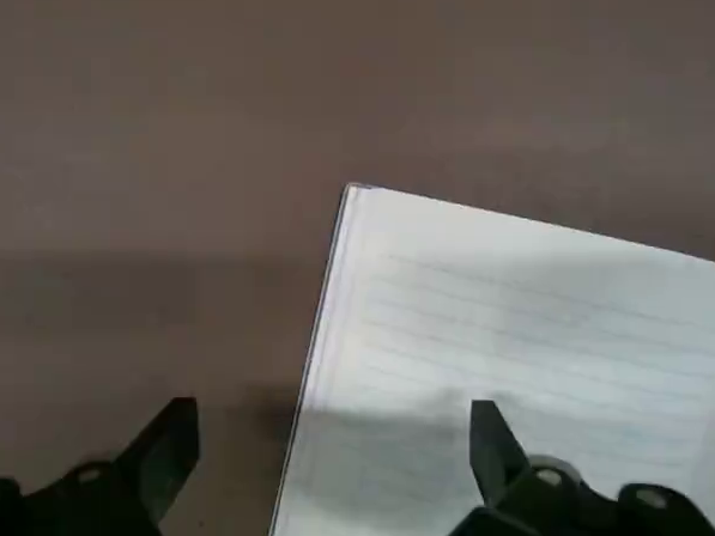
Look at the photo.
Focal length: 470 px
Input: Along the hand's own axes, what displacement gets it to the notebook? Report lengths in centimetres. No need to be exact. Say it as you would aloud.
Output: Right by nine centimetres / up by two centimetres / forward by one centimetre
